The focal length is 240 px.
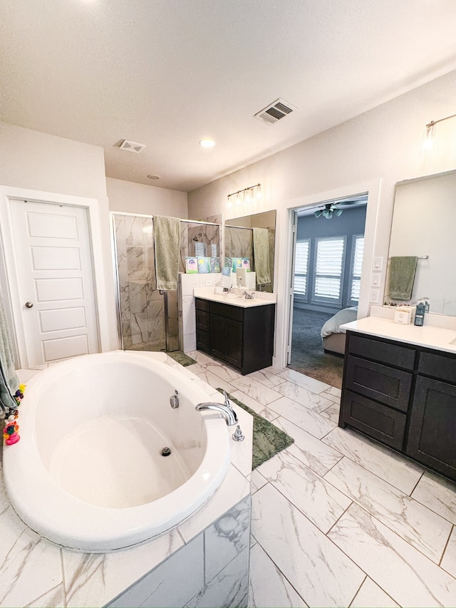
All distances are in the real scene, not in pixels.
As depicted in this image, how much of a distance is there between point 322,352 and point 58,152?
4.04 metres

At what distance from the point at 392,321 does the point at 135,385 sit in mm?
2213

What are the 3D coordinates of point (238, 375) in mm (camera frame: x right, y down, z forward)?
(122, 848, 2877)

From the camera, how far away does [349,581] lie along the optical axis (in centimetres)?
104

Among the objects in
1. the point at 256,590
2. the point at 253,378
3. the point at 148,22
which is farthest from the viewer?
the point at 253,378

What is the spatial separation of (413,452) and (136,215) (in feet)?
12.0

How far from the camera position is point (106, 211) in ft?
9.33

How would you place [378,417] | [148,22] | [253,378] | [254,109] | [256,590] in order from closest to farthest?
[256,590]
[148,22]
[378,417]
[254,109]
[253,378]

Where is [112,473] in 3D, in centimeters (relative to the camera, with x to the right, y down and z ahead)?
(-73, 108, 155)

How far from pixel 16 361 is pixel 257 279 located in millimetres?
2866

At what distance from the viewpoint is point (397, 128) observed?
1908 millimetres

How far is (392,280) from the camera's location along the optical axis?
2.05m

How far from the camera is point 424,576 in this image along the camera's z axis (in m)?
1.06

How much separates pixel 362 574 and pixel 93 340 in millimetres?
3087

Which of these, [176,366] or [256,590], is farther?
[176,366]

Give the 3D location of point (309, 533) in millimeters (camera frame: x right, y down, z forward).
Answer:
(411, 1155, 1229)

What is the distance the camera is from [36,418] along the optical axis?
1.42 metres

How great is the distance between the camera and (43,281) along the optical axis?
8.70ft

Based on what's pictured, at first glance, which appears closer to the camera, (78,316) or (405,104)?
(405,104)

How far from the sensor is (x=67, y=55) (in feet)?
5.05

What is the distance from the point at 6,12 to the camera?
1.26m

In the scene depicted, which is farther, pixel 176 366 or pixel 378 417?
pixel 176 366

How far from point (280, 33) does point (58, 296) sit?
9.79 feet
